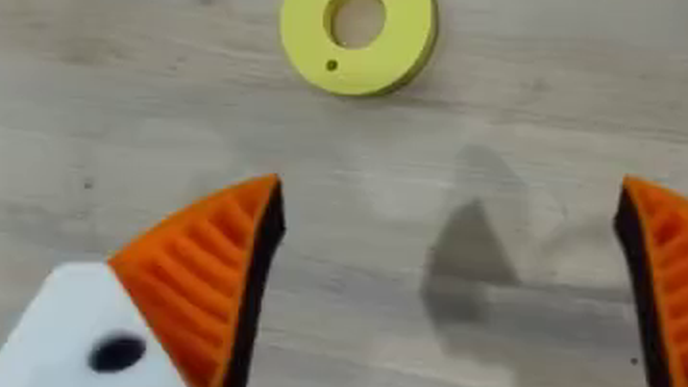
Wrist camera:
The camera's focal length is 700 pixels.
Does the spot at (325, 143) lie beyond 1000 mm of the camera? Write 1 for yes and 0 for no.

0

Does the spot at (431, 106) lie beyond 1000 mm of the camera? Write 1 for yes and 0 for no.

0

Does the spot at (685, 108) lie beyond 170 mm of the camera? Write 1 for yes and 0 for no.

1

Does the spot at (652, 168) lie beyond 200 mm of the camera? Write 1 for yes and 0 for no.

1

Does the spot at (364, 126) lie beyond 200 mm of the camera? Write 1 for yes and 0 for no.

1

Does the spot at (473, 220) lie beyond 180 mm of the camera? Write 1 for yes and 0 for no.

1

